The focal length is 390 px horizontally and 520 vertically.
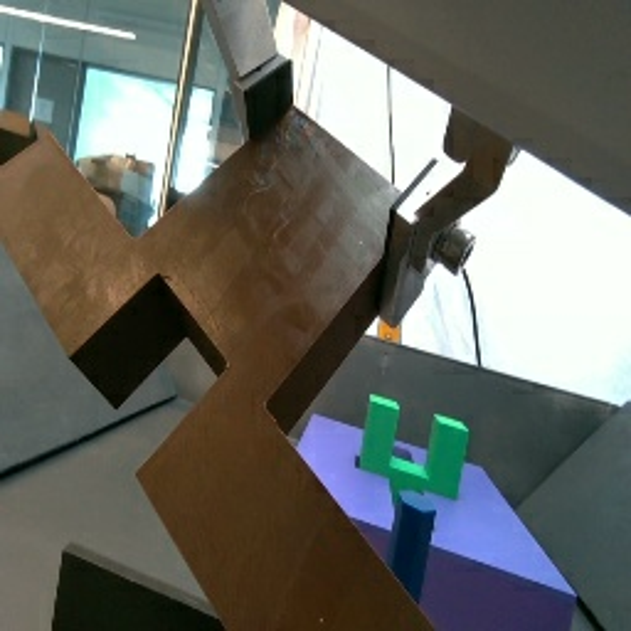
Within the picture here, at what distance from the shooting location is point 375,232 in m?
0.12

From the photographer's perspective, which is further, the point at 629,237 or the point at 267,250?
the point at 629,237

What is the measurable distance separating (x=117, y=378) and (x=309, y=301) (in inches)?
2.59

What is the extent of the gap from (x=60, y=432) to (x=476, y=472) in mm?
482

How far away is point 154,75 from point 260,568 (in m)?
2.93

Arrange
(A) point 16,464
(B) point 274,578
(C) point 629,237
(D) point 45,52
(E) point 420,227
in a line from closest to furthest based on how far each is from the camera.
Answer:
(B) point 274,578 → (E) point 420,227 → (A) point 16,464 → (C) point 629,237 → (D) point 45,52

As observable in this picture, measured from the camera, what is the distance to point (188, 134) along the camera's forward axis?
257.5 cm

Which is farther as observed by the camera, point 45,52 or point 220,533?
point 45,52

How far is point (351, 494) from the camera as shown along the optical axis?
33.8 cm

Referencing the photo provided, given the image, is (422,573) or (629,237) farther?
(629,237)

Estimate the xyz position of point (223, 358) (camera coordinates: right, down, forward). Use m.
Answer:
(-0.023, 0.009, 0.102)

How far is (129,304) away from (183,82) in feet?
9.12

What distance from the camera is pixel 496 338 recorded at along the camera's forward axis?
65.1 cm

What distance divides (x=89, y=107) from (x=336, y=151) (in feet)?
10.10

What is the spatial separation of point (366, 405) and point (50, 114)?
2.96 metres

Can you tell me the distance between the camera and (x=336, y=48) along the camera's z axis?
2.497 ft

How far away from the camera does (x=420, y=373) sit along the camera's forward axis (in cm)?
60.9

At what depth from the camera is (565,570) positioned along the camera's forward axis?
1.379ft

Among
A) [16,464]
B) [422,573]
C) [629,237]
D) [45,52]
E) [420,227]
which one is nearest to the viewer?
[420,227]

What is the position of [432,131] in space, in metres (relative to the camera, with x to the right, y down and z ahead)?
(0.233, -0.258, 0.718)

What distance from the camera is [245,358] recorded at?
0.10 metres

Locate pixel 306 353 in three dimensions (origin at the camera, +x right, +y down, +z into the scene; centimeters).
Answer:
(0.0, 0.8, 10.1)

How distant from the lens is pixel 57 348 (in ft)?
1.45
